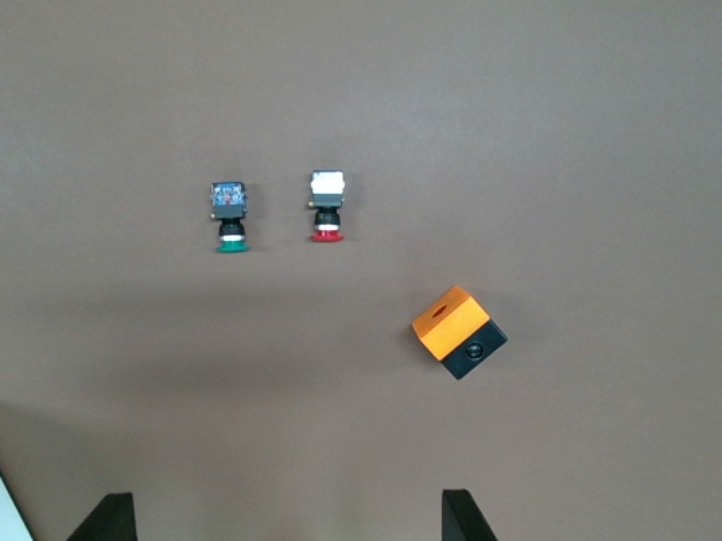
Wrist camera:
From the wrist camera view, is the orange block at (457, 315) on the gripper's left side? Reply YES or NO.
NO.

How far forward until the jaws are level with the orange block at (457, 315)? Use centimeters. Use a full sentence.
The forward offset of the orange block at (457, 315) from the gripper's fingertips along the approach axis is 39.5 centimeters.

